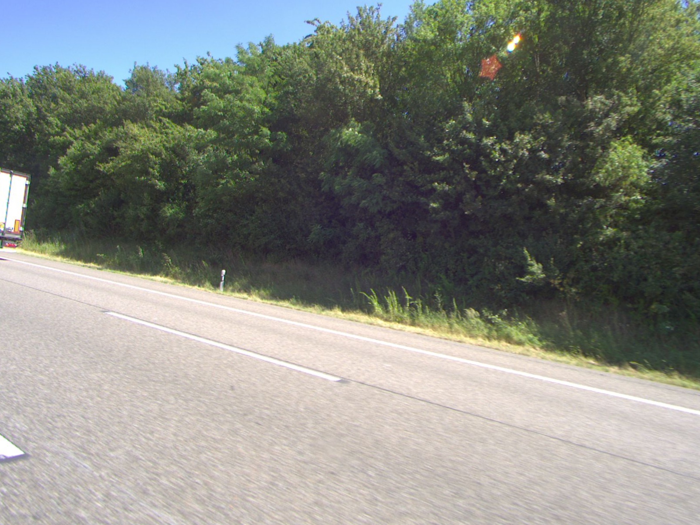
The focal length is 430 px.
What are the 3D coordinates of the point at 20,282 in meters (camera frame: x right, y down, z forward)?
(-9.61, 0.60, 12.84)

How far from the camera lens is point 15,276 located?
47.6ft

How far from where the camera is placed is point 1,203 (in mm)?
19232

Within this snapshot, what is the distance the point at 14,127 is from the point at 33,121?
60.2 inches

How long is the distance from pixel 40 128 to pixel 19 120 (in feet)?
6.07

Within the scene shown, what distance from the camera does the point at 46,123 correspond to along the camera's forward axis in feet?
134

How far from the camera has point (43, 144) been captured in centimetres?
4169

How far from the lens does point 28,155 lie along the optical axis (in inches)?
1560

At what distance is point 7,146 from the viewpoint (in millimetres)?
40838

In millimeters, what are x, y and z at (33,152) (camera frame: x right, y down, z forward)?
(-32961, -10886, 46201)

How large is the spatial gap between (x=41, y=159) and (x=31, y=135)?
2.38 meters

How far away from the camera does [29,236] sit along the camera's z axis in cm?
1851

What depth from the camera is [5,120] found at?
39.5m

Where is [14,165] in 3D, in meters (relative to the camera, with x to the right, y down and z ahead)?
(-30.53, -8.43, 40.37)

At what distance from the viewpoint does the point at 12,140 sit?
3953cm
